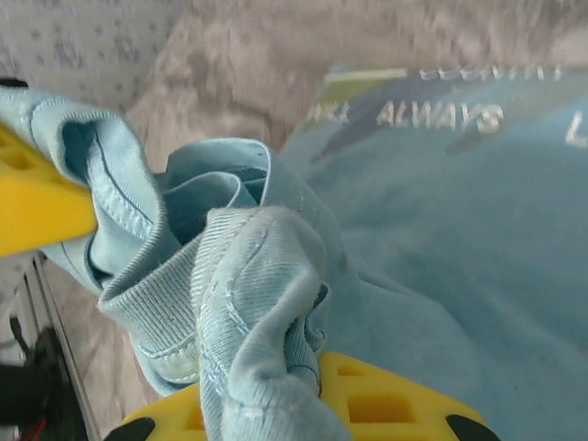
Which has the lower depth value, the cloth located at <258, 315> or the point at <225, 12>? cloth located at <258, 315>
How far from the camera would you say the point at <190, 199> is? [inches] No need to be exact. 5
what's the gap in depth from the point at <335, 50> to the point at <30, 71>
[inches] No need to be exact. 10
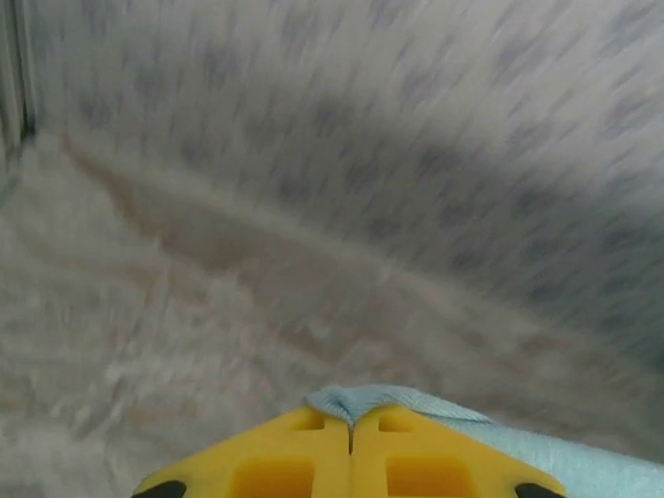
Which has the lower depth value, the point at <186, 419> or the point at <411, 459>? point at <411, 459>
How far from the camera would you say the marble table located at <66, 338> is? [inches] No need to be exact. 19
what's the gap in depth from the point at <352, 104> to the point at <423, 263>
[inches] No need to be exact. 7
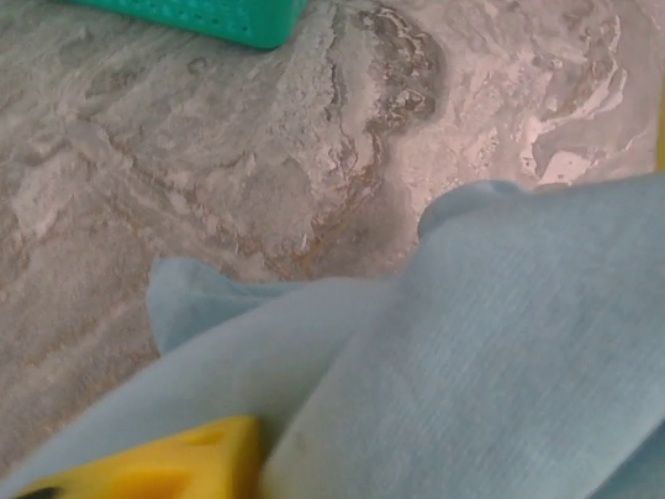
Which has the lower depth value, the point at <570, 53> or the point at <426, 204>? point at <426, 204>
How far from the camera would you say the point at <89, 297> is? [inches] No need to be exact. 9
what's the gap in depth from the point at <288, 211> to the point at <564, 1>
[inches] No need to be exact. 4
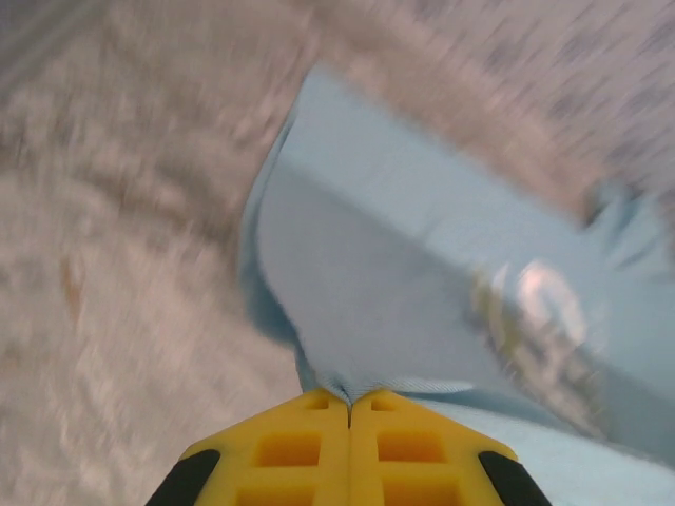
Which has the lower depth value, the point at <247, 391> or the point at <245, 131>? point at <247, 391>
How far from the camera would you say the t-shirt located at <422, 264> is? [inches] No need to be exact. 17
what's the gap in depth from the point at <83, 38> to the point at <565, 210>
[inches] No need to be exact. 7
